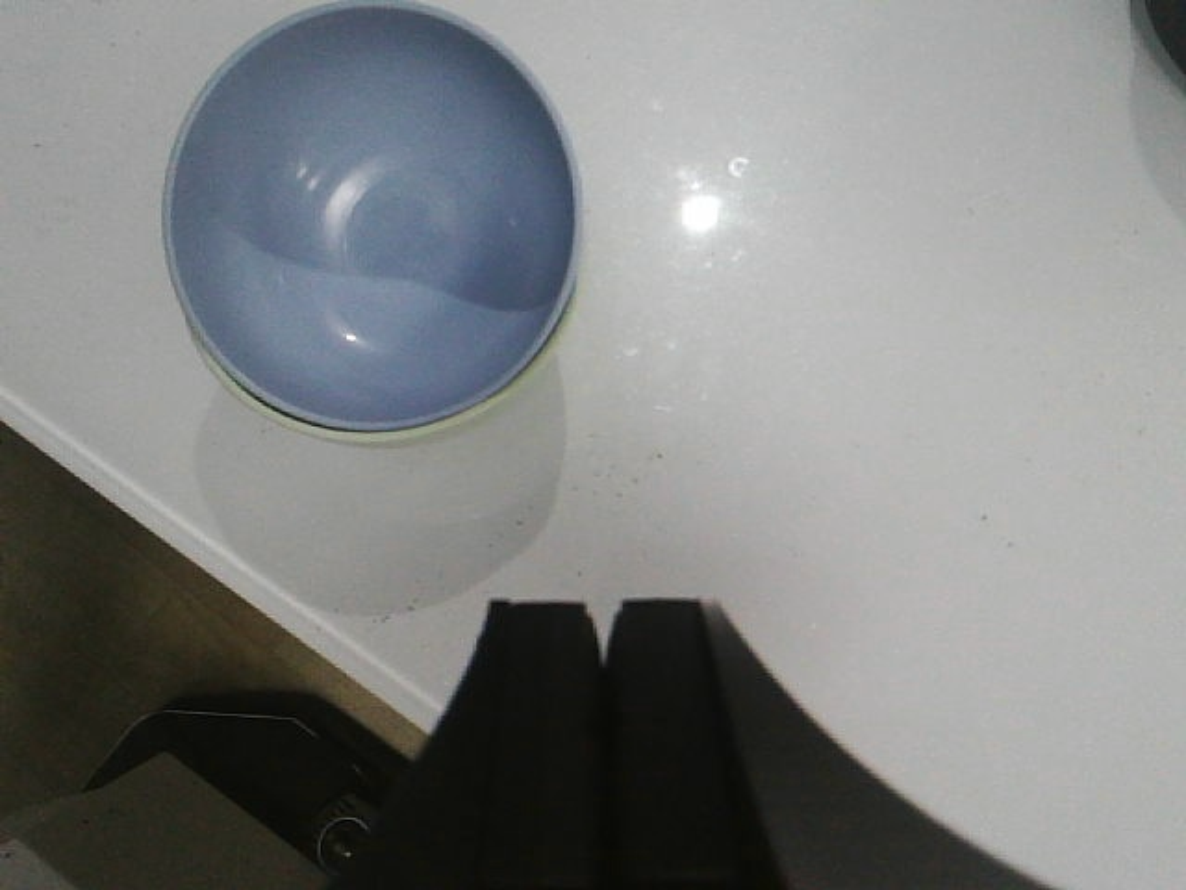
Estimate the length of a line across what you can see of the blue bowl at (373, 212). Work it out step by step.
True span ~ 13.2 cm
Opposite edges: (164, 218), (575, 218)
Span in the image = 575 - 164 = 411 px
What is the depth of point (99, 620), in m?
1.07
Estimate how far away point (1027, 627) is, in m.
0.32
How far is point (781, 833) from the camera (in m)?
0.07
